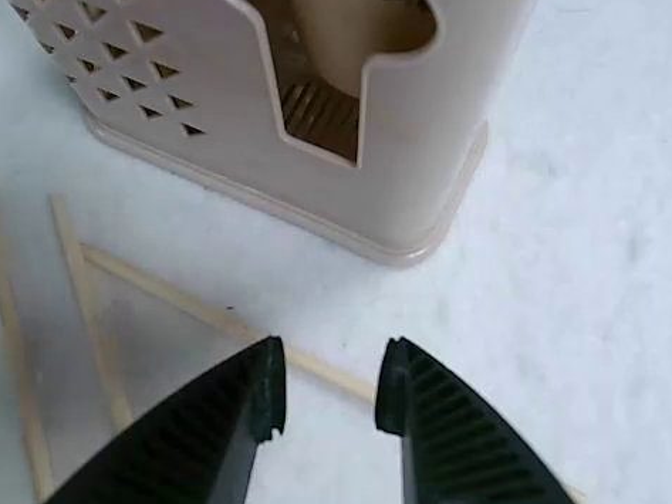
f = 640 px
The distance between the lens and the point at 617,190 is 22.6 cm.
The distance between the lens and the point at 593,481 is 19.3 cm.
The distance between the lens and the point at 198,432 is 10.4 cm.
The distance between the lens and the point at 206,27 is 14.4 cm.
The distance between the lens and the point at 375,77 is 13.0 cm.
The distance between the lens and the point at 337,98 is 16.1 cm.
